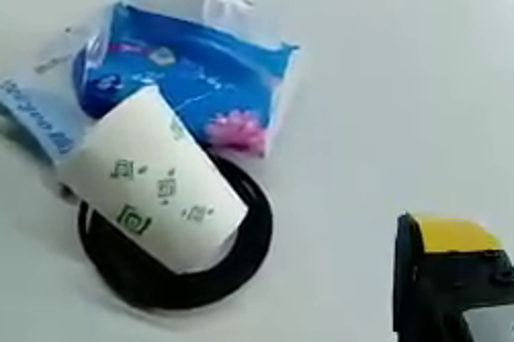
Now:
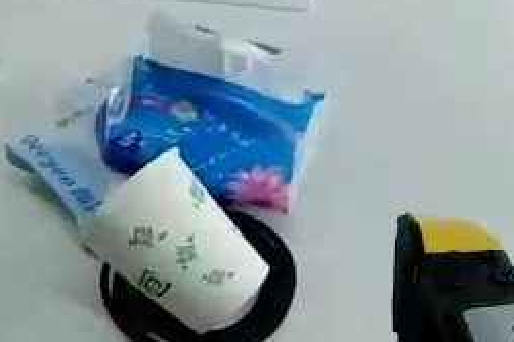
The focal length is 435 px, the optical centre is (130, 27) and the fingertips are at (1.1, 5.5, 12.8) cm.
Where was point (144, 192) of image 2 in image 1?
[125, 126]
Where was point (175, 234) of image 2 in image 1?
[155, 168]
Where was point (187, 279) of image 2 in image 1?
[167, 215]
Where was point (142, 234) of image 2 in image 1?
[123, 167]
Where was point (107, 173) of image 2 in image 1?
[84, 118]
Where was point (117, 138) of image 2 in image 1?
[95, 81]
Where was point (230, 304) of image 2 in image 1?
[209, 243]
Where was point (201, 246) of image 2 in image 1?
[181, 181]
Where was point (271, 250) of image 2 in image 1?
[248, 193]
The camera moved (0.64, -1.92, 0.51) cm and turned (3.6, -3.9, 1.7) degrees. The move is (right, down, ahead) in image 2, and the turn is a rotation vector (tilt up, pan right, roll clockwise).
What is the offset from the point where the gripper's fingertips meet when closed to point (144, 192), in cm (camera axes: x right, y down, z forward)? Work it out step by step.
Match in image 1: (125, 126)
Lens distortion: too large to triangulate
Depth ≈ 19.6 cm
Right of the camera ≈ 0.7 cm
Down from the camera ≈ 7.9 cm
From the fingertips = (right, down, depth) − fingertips = (0.7, 7.9, 19.6) − (1.1, 5.5, 12.8) = (-0.4, 2.4, 6.8) cm
Between the fingers? no
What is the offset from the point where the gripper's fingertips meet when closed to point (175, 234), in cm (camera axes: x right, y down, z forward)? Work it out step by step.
Match in image 1: (155, 168)
Lens distortion: too large to triangulate
Depth ≈ 18.8 cm
Right of the camera ≈ 2.1 cm
Down from the camera ≈ 9.8 cm
From the fingertips = (right, down, depth) − fingertips = (2.1, 9.8, 18.8) − (1.1, 5.5, 12.8) = (1.0, 4.3, 6.0) cm
Between the fingers? no
